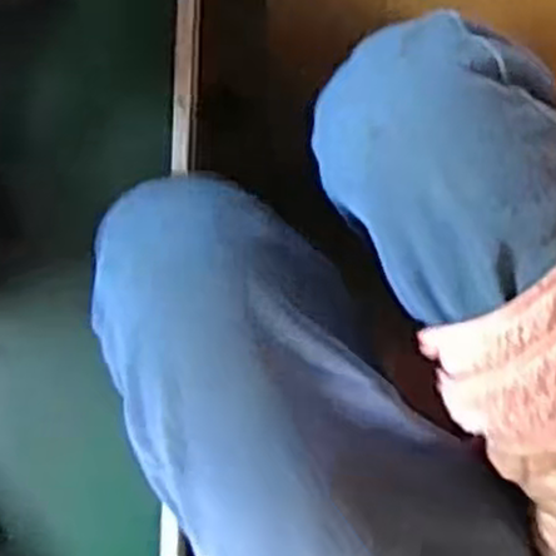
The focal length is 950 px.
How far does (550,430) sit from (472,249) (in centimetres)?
8.8

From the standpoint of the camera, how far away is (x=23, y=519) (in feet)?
1.91

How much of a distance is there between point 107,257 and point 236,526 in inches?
5.64

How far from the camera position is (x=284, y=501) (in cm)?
44.4

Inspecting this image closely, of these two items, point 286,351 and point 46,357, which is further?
point 46,357

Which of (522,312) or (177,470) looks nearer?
(522,312)

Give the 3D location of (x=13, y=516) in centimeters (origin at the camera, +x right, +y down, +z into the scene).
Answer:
(-15.9, 14.5, 58.1)

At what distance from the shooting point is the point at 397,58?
1.397 feet

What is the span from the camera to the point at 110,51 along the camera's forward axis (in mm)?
580

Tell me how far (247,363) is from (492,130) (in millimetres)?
149

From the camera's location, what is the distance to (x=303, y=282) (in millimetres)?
470

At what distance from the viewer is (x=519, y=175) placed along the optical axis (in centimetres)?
40.0

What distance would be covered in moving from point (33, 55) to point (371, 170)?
23.6 cm

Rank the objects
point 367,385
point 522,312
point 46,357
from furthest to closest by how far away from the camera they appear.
point 46,357, point 367,385, point 522,312

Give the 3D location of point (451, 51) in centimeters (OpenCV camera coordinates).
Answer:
(7.7, -10.0, 41.7)

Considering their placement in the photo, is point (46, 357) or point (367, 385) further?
point (46, 357)

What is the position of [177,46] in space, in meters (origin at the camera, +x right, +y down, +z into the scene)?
(-0.057, -0.132, 0.552)

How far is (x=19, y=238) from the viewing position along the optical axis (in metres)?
0.57

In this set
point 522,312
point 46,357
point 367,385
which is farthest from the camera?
point 46,357

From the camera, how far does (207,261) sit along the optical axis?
0.43 metres

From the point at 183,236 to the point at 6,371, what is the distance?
196mm

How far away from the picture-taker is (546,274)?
40.2 centimetres

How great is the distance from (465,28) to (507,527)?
270mm
